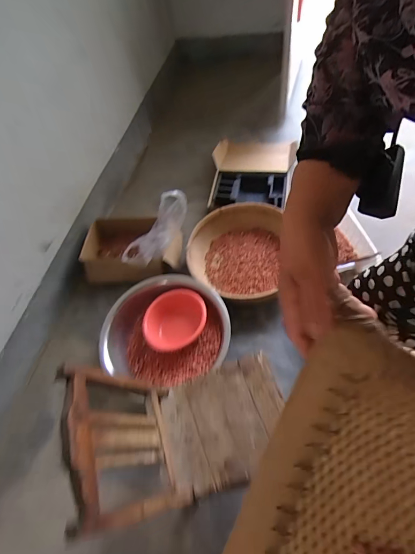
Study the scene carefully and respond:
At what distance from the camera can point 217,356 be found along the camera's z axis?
106.7cm

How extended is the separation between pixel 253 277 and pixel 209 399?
612mm

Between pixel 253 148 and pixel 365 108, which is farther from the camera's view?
pixel 253 148

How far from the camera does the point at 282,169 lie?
5.359 feet

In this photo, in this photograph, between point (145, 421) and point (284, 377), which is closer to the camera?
point (145, 421)

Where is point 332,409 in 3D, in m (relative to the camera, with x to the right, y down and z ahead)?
(0.128, 0.136, 0.318)

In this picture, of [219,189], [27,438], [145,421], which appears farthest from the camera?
[219,189]

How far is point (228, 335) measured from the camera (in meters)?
1.091

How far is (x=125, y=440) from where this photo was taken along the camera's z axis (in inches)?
24.10

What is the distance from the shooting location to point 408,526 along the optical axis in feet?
0.991

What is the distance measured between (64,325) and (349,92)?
1.347 m

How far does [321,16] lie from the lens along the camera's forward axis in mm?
1841

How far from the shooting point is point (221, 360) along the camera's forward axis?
3.445 feet

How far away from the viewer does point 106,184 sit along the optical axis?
6.564 feet

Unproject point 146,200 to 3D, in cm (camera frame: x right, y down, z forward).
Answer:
(-45.2, -56.3, 228.7)

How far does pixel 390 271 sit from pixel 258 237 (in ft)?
2.845

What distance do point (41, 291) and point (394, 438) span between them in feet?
4.431

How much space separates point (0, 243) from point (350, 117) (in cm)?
129.4

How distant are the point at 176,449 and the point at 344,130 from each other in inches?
29.49

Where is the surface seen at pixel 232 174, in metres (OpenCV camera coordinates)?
(0.133, -0.544, 1.654)

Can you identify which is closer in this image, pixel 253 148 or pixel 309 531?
pixel 309 531

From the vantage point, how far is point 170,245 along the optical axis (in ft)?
4.148

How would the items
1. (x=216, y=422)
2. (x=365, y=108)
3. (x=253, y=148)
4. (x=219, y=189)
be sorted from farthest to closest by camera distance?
(x=253, y=148)
(x=219, y=189)
(x=216, y=422)
(x=365, y=108)
